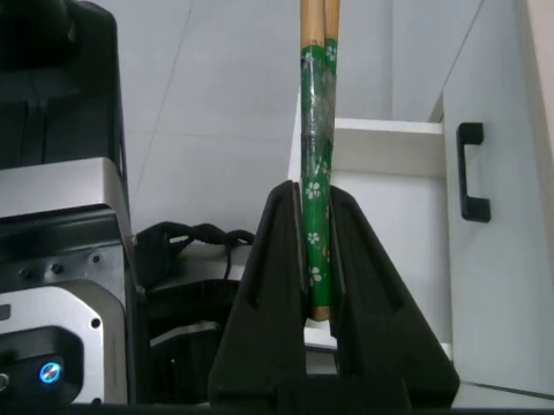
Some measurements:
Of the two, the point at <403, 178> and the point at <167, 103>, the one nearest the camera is the point at <403, 178>.
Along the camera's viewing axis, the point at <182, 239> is 79.8 centimetres out.
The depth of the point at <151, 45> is 129.6 centimetres.
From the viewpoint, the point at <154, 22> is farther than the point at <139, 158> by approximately 20.9 centimetres.
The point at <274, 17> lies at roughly 123.3 centimetres from the camera.
